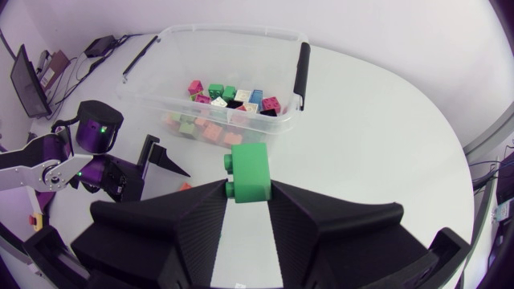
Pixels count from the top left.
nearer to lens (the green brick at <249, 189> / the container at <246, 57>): The green brick.
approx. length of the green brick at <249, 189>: 3 centimeters.
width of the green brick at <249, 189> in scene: 2 centimeters.
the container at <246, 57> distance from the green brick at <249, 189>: 29 centimeters.
